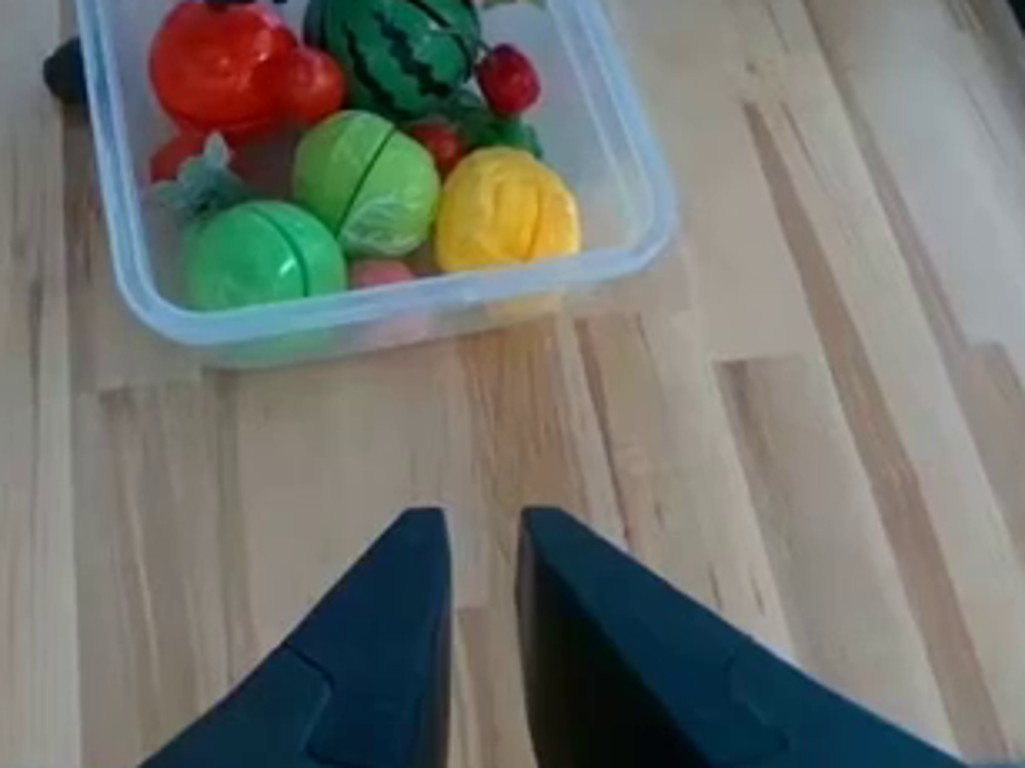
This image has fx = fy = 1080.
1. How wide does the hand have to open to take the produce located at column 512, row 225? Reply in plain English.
4.7 centimeters
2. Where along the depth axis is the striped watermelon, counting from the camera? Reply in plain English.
I'd estimate 38.0 centimeters.
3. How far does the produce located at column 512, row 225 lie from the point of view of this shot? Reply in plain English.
It's roughly 37.1 centimeters from the lens.
